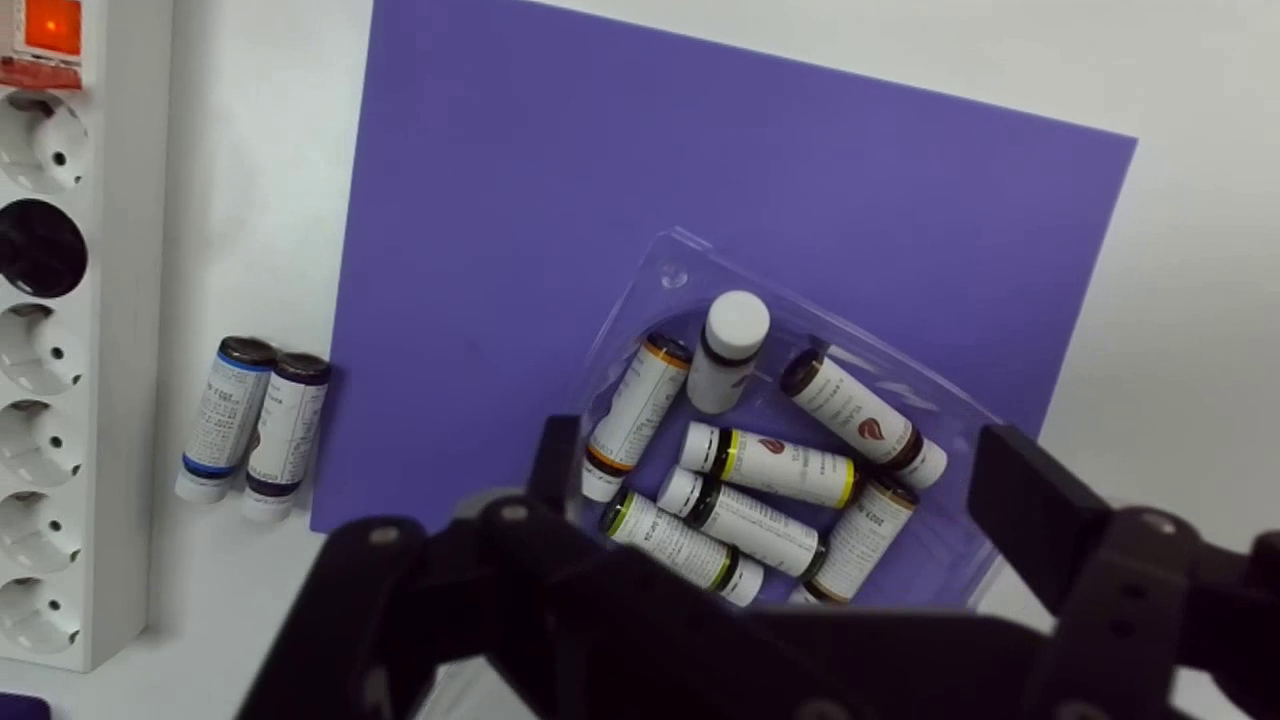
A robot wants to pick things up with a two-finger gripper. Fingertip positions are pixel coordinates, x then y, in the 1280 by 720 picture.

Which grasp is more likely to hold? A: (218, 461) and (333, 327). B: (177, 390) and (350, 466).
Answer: B

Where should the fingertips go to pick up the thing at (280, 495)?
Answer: [[189, 399], [338, 457]]

